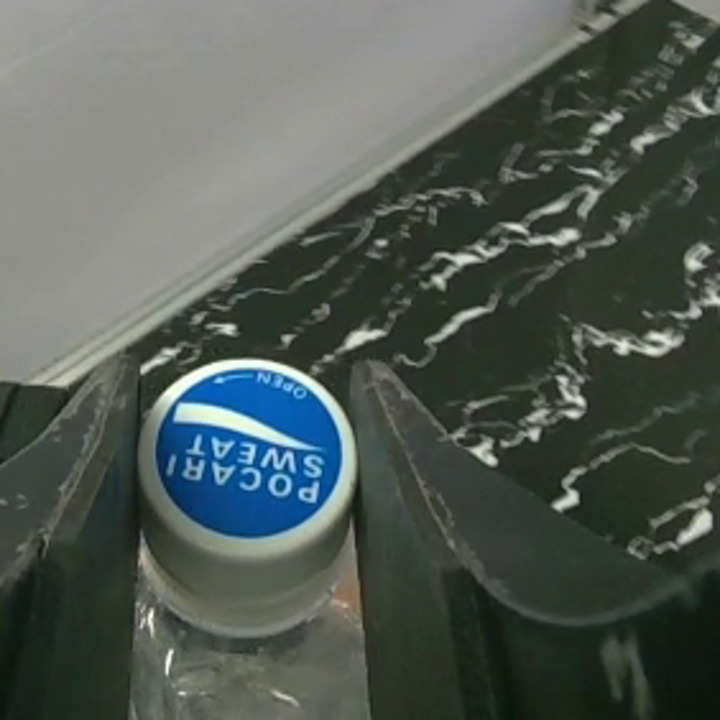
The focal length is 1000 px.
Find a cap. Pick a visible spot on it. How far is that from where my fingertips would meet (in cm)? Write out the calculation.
Where the fingertips would meet: pixel (251, 384), depth ≈ 14.9 cm
Cap: pixel (243, 445), depth ≈ 12.7 cm
Forward = object depth - fingertip depth = 12.7 - 14.9 = -2.2 cm
Right of the fingertips ≈ -0.1 cm
Down from the fingertips ≈ 0.5 cm
Total distance = sqrt(forward^2 + right^2 + down^2) = sqrt((-2.2)^2 + (-0.1)^2 + 0.5^2) = 2.3 cm
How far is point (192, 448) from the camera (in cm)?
12.6
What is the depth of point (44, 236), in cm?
72.8
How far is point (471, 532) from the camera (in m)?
0.08
